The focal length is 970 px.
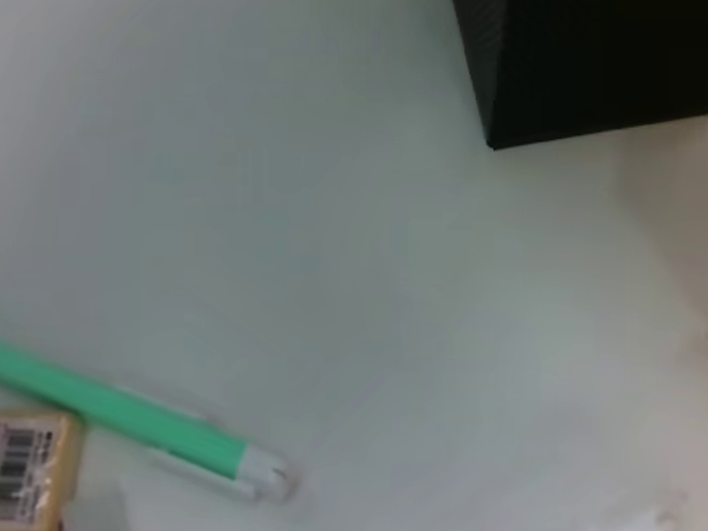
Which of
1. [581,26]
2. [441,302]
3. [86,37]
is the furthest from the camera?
[86,37]

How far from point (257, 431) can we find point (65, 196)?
9.3 cm

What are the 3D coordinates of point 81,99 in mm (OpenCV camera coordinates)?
(-84, -52, 307)

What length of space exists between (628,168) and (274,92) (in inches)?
4.34

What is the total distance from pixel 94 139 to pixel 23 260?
0.042m

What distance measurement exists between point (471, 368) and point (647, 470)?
0.171 feet

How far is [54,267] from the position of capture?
286 mm

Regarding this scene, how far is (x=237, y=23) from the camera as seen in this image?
1.031 ft

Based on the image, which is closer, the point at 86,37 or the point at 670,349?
the point at 670,349

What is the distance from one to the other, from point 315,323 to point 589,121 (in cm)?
10.0

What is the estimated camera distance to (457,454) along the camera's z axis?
0.258 meters

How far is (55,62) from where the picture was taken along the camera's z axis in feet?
1.025

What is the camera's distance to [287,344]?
0.272m

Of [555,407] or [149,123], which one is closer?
[555,407]

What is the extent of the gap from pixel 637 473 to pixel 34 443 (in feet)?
0.505

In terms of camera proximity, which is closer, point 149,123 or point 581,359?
point 581,359

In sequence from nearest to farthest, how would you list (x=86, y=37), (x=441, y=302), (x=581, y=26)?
(x=581, y=26) → (x=441, y=302) → (x=86, y=37)

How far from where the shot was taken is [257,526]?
254 mm

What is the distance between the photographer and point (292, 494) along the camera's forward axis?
0.256 metres

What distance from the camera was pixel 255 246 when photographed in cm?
28.4

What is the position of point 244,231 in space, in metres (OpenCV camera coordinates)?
(-0.032, -0.010, 0.286)

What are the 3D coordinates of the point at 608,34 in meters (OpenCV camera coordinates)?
(0.065, -0.059, 0.245)

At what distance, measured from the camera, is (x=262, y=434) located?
0.263m
